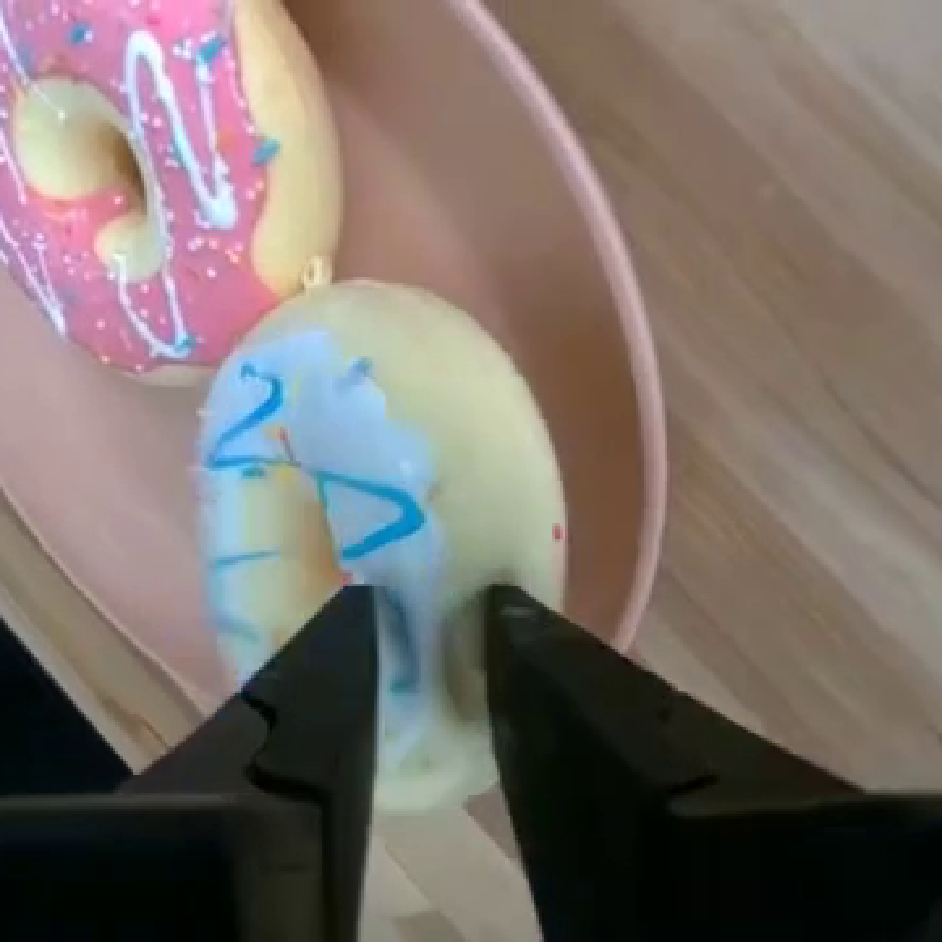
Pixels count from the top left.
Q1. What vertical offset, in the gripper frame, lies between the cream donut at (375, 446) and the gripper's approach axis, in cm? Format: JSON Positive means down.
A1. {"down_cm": -2.2}

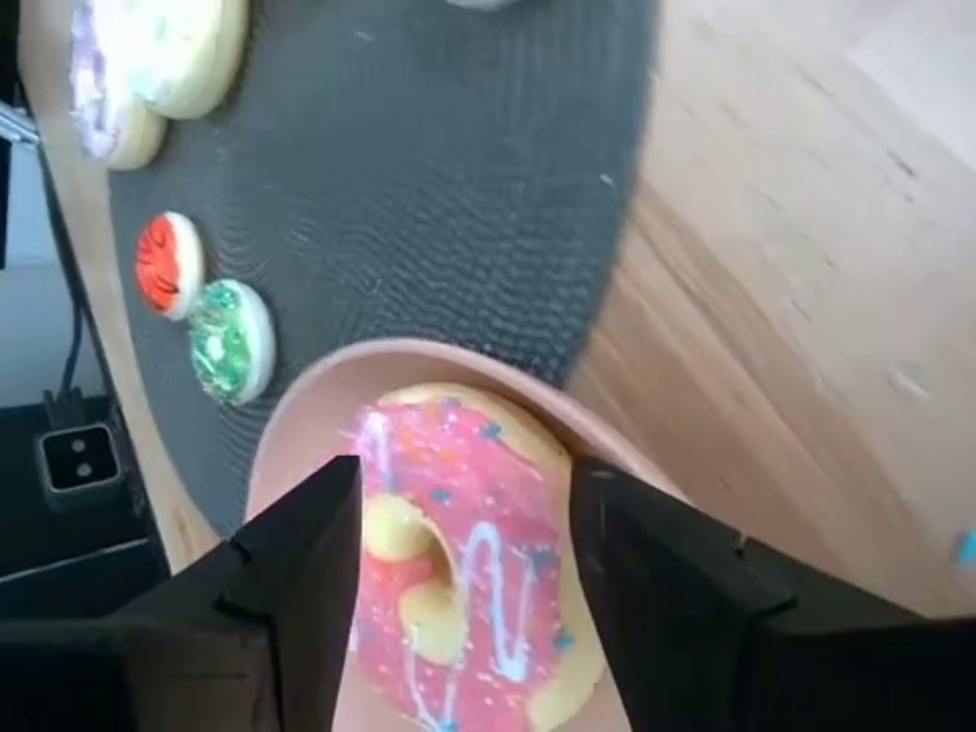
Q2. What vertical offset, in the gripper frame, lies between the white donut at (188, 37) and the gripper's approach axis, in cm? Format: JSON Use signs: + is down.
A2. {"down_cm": -8.4}

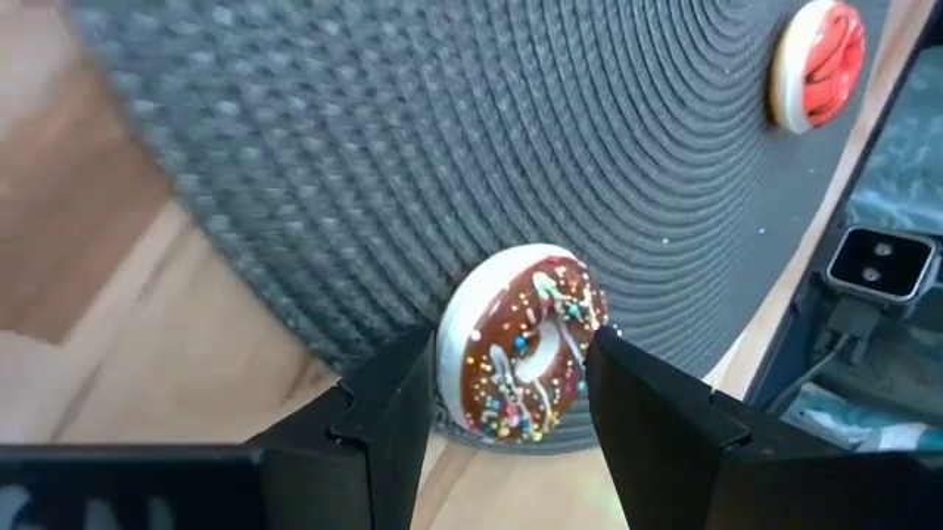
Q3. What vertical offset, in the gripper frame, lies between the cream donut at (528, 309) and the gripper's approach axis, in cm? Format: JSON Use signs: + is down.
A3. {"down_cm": -1.0}

